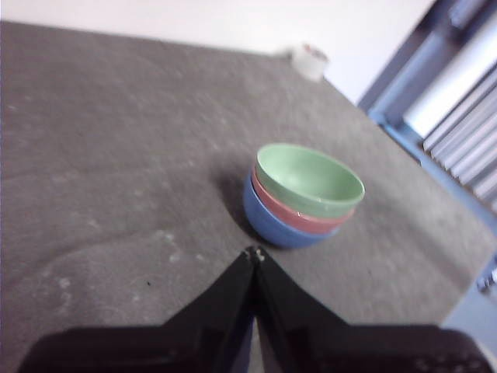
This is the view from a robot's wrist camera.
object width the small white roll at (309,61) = 10.9 cm.
